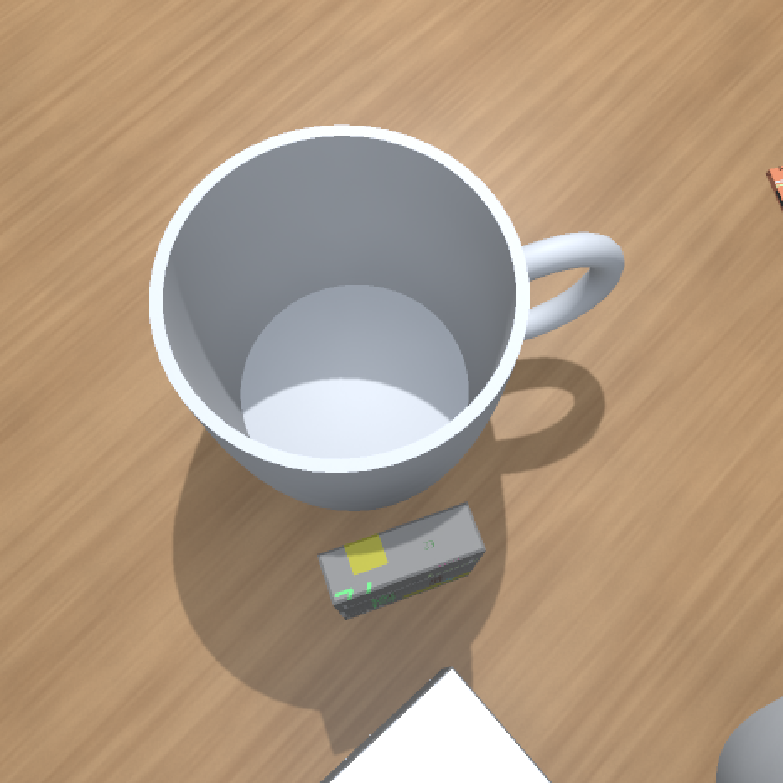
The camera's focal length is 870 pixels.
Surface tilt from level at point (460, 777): 0°
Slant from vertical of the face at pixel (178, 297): 1°
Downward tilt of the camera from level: 72°
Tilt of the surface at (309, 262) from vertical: 7°
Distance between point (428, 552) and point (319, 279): 121mm
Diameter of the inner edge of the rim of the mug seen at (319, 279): 92mm
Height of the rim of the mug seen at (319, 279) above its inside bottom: 83mm
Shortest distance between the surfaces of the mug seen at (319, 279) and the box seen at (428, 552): 11mm
